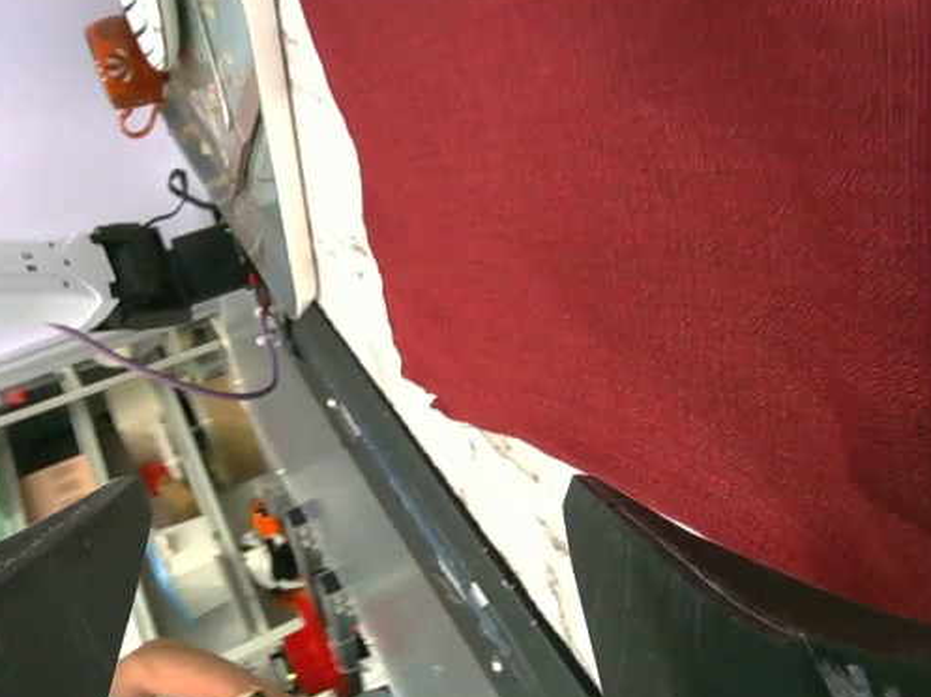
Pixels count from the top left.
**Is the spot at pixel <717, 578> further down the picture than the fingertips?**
Yep

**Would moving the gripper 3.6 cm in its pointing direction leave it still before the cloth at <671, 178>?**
Yep

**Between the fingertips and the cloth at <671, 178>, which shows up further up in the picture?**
The cloth at <671, 178>

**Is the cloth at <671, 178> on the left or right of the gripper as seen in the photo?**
Right

